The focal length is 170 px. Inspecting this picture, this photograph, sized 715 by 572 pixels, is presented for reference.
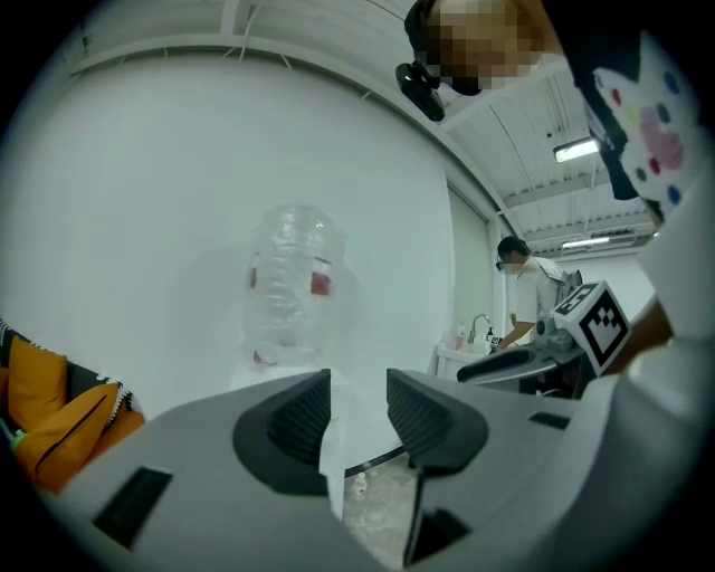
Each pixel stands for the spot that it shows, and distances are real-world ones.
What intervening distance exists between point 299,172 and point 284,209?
0.42 meters

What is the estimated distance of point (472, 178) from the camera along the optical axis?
175.1cm

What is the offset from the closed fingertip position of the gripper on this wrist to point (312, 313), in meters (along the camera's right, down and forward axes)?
(-0.131, 0.015, 0.324)

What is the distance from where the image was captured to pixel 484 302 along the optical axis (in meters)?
1.94

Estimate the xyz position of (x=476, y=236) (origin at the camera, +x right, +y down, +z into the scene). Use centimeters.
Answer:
(161.8, -70.6, 199.4)

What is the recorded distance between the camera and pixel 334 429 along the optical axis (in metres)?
0.39

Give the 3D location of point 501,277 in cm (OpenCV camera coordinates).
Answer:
(216.7, -15.0, 212.2)

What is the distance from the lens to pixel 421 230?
1.07 meters

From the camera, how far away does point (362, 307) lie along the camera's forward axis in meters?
0.79

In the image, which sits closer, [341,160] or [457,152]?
[341,160]

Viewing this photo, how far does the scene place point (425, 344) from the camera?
1002 mm

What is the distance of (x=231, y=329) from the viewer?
1.671ft

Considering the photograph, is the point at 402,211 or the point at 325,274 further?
the point at 402,211

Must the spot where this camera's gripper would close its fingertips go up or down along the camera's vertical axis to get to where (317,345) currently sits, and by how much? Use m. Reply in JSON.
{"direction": "down", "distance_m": 0.123}

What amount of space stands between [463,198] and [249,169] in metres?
2.41

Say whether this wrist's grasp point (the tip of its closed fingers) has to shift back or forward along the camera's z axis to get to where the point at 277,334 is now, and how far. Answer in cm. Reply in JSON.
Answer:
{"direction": "forward", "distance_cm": 27.8}

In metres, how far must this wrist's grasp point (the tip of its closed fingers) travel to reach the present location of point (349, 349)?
0.67

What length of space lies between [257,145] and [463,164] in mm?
2160

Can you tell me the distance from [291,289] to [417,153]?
152.8 cm

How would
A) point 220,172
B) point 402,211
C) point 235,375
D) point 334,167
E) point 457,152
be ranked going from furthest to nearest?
1. point 457,152
2. point 402,211
3. point 334,167
4. point 220,172
5. point 235,375

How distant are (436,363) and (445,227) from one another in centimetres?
104.6

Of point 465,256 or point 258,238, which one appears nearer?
point 258,238

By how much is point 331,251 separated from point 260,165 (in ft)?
1.83

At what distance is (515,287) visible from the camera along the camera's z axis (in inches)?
101.73

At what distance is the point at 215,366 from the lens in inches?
18.15

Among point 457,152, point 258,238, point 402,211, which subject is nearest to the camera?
point 258,238

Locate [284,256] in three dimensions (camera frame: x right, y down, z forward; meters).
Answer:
(-0.185, -0.077, 0.394)
